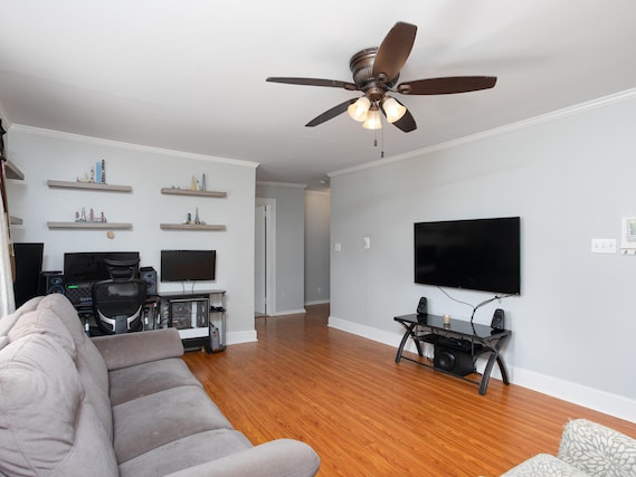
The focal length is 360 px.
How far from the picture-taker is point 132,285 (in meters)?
3.33

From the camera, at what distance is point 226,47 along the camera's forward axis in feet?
7.11

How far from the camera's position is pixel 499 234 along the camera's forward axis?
145 inches

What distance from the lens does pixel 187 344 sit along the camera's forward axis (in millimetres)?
4410

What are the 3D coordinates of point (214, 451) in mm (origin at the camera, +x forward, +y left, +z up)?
(1436, 422, -863)

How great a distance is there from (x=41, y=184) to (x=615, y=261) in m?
5.46

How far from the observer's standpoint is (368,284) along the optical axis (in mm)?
5318

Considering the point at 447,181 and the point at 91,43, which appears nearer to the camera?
the point at 91,43

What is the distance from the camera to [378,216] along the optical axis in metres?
5.19

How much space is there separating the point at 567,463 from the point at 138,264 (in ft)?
13.2

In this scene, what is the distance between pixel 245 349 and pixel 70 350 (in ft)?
10.4

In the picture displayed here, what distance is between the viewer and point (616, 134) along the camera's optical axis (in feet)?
9.90

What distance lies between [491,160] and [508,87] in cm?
119

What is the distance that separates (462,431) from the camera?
105 inches

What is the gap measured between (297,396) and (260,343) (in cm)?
182

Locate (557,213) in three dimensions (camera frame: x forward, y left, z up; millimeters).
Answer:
(3354, -2161, 223)

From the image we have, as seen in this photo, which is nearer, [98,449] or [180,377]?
[98,449]

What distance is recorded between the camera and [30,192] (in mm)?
3679

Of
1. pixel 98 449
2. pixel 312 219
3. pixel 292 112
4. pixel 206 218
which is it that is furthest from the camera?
pixel 312 219

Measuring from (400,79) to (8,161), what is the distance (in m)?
3.58

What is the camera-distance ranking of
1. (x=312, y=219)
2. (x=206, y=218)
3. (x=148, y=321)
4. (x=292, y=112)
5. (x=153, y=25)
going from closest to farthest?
(x=153, y=25) → (x=292, y=112) → (x=148, y=321) → (x=206, y=218) → (x=312, y=219)

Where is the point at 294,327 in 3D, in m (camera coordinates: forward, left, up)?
(5.91, 0.39, -1.47)

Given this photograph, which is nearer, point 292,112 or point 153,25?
point 153,25
